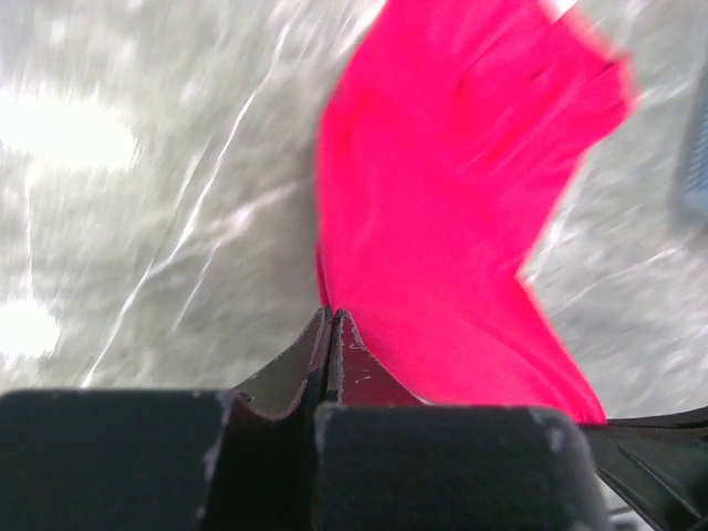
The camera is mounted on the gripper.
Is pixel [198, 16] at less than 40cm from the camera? yes
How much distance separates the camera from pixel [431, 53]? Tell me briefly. Roughly 31.3cm.
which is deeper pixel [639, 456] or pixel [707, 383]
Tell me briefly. Probably pixel [707, 383].
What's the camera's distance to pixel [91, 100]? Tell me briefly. 22.7cm or so.
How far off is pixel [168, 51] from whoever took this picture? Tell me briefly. Around 24.1cm.
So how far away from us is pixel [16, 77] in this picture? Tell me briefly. Approximately 21.2cm.
